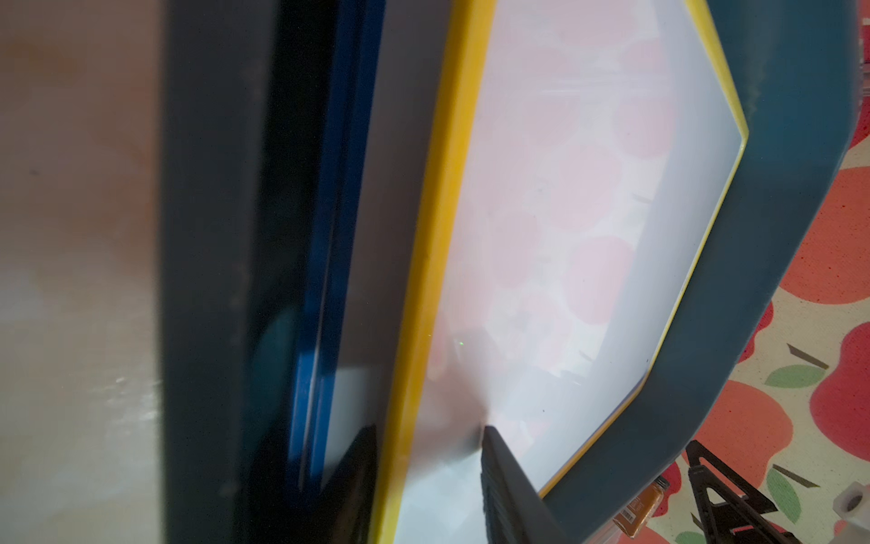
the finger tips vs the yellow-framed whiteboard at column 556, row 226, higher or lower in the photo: Lower
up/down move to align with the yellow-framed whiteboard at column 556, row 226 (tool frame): Up 2.3 inches
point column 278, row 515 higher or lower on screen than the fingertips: Lower
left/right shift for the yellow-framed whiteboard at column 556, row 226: Right 1.4 inches
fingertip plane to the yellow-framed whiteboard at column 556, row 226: 0.8 inches
